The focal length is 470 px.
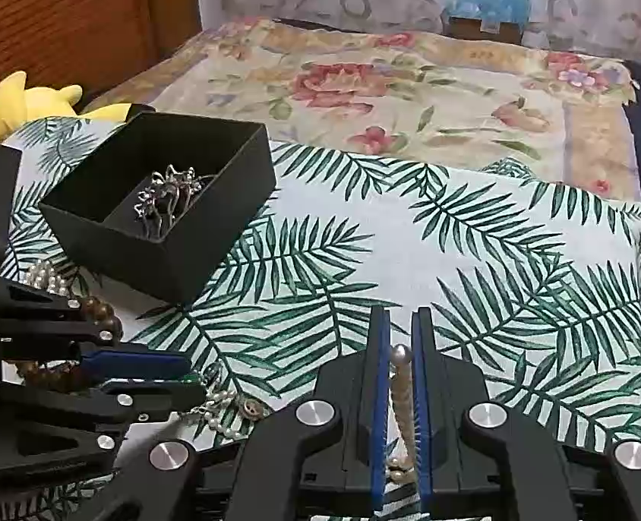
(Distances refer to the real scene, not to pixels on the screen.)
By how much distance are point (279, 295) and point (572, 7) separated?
1.957m

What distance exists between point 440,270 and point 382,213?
0.067 m

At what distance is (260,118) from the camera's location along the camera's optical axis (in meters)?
1.031

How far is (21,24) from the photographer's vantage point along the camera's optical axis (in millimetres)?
893

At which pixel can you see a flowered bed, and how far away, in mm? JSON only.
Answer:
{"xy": [402, 90], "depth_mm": 1081}

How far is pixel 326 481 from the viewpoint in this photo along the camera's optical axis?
0.234ft

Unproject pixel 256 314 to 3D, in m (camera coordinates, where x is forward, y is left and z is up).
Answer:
(0.280, 0.039, -0.033)

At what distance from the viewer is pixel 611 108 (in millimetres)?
958

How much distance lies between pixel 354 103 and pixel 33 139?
2.461ft

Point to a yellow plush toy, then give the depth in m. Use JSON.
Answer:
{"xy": [7, 105], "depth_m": 0.680}

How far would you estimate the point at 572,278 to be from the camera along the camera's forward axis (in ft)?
0.861

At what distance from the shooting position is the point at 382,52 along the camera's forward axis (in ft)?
4.138

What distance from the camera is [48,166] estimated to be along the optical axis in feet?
1.439

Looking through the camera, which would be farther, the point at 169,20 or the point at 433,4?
the point at 433,4

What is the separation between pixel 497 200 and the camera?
1.060 feet

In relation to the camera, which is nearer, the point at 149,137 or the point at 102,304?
the point at 102,304

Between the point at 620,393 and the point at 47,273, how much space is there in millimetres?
378

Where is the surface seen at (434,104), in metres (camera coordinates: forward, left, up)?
(1.020, -0.260, 0.361)

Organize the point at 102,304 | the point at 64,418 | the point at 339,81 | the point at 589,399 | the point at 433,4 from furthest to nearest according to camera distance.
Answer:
the point at 433,4, the point at 339,81, the point at 102,304, the point at 589,399, the point at 64,418
